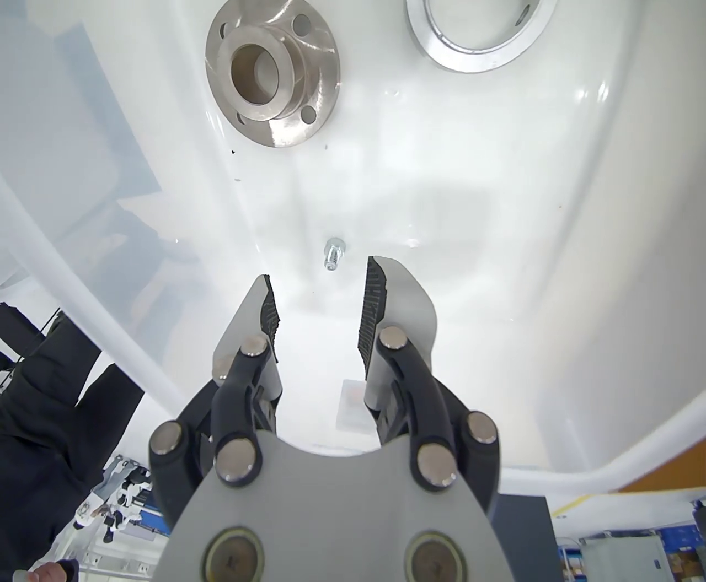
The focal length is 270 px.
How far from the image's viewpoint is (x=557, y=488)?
11.2 cm

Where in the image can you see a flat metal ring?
[477,60]

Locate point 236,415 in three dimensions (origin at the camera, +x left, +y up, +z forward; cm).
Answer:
(2.6, -3.3, 6.6)

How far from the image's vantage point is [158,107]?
0.412 ft

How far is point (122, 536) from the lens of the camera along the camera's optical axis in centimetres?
396.6

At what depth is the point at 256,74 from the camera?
0.10 m

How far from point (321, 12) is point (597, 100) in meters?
0.11

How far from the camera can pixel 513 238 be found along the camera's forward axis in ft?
0.46

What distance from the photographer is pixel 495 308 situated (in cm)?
17.4

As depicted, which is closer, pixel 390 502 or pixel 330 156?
pixel 390 502

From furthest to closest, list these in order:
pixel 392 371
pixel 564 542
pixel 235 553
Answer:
pixel 564 542 → pixel 392 371 → pixel 235 553

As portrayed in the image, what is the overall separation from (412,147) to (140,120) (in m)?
0.14

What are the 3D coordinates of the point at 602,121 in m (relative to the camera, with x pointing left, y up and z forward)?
(-0.110, 0.068, 0.098)

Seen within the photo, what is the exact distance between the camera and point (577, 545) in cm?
361.2

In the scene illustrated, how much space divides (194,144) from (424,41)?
0.12m

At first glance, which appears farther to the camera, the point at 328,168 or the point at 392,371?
the point at 328,168

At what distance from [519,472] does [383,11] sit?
0.20 meters

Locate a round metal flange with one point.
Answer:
(273, 69)

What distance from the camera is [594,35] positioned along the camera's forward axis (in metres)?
0.08

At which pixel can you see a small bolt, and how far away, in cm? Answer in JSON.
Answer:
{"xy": [332, 251], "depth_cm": 15.5}
